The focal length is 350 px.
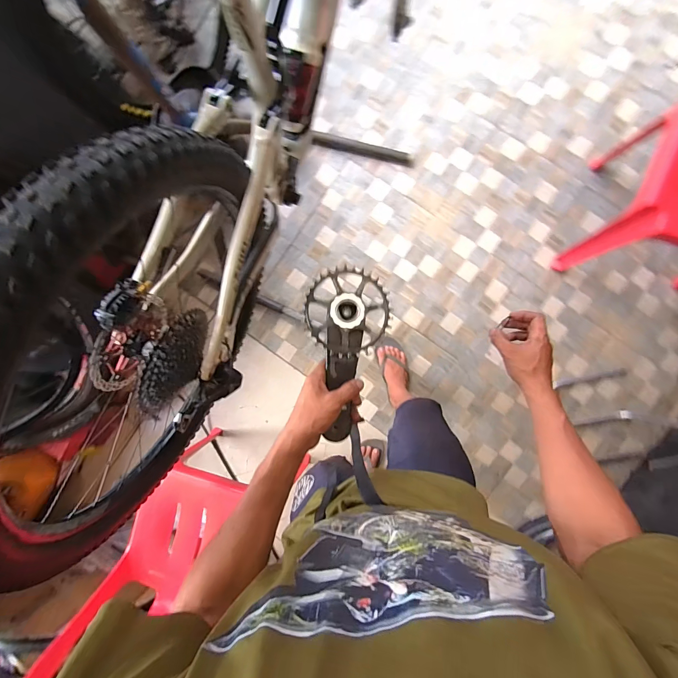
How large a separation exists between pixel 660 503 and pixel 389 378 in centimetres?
91.6

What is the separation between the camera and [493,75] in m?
1.328

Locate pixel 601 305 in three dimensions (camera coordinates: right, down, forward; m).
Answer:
(0.978, -0.122, 1.284)

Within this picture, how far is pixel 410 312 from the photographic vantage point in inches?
52.99

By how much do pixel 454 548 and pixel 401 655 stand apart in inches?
4.83

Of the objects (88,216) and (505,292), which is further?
(505,292)

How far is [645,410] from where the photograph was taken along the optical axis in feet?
4.073

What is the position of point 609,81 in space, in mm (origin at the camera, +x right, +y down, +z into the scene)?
(982, -934, 1271)

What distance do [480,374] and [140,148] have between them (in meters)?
1.253

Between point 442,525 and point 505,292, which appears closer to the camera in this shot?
point 442,525

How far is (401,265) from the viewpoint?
135.0cm

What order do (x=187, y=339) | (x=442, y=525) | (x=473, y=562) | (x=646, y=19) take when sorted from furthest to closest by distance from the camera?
1. (x=646, y=19)
2. (x=187, y=339)
3. (x=442, y=525)
4. (x=473, y=562)

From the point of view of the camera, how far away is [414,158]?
4.461 ft

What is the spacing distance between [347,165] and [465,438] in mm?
1155

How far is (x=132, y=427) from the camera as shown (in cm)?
146.0

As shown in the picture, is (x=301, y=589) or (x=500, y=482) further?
(x=500, y=482)

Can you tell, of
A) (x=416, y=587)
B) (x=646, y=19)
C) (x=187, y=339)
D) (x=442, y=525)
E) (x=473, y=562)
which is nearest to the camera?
(x=416, y=587)

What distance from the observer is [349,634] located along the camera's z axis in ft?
0.741

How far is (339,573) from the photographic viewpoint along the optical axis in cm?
29.2

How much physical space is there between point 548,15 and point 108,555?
2.617 meters

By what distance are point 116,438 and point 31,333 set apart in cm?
139.0

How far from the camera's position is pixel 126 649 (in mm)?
304

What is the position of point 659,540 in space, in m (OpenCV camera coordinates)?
(0.281, 0.177, 0.296)
